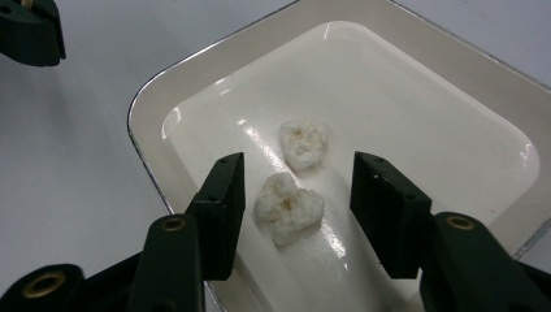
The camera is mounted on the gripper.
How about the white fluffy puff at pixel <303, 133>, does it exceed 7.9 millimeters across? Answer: yes
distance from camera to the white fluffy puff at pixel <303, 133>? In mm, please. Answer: 124
